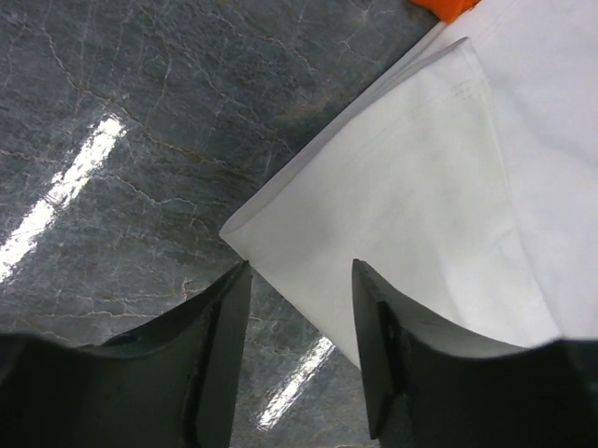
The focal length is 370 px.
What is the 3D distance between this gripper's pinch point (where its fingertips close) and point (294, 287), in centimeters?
3.2

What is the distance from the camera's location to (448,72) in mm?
175

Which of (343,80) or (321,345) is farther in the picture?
(321,345)

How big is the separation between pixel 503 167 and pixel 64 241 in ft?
0.711

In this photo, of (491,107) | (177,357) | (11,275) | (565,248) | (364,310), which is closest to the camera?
(177,357)

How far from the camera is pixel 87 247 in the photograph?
0.473 ft

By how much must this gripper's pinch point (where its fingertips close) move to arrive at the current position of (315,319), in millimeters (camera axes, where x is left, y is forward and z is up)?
(-7, 38, -29)

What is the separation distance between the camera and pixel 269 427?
0.196 meters

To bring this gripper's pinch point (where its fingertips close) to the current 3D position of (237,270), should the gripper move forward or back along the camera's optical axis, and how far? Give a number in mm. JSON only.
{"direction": "back", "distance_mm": 19}

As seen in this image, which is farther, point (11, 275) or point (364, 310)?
point (11, 275)

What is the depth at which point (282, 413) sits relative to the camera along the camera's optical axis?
7.74 inches

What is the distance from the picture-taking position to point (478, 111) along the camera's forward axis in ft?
0.614

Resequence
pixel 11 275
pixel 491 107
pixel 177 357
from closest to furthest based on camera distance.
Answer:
pixel 177 357 < pixel 11 275 < pixel 491 107

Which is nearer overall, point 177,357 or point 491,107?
point 177,357

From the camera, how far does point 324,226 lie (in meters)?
0.175

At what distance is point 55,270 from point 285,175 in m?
0.100

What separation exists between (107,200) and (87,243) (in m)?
0.019

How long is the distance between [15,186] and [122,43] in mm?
65

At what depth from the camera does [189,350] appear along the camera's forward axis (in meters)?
0.070

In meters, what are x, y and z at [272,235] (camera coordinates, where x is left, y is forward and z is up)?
(0.014, 0.166, -0.005)

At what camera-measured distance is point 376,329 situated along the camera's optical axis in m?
0.094

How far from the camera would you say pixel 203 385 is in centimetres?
7.8

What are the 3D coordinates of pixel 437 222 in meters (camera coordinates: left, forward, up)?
(-0.072, 0.198, 0.002)

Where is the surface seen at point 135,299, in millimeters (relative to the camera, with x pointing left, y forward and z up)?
(72, 155, -31)

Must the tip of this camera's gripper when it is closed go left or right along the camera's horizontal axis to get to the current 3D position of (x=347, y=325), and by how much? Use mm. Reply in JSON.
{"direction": "right", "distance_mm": 25}

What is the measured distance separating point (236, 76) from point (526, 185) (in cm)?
17.5

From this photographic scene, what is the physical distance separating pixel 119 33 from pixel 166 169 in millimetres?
51
